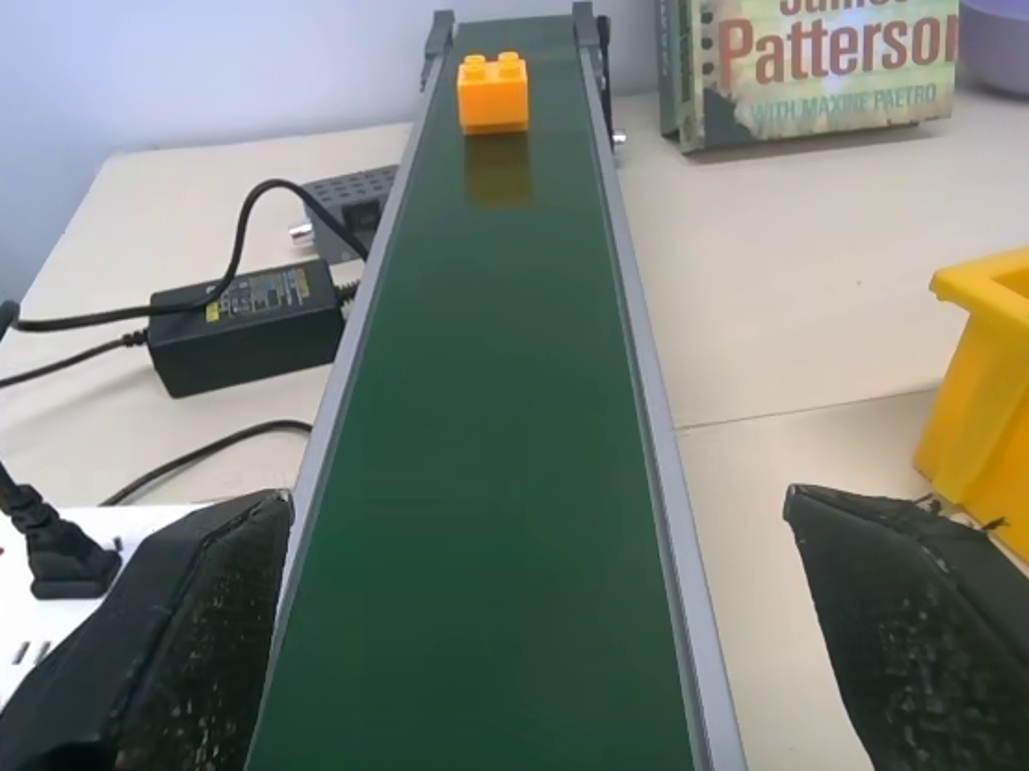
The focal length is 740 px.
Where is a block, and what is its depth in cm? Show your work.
Pixel: (491, 88)
Endpoints: (459, 95), (528, 91)
Span in the image = √((528 − 459)² + (95 − 91)²) = 69 px
Actual span ≈ 3.3 cm
Depth = focal length × actual span / span in the image = 740 × 3.3 / 69 = 35.4 cm
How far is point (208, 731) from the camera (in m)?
0.070
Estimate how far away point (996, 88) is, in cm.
51.3
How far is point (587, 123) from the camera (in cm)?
35.6
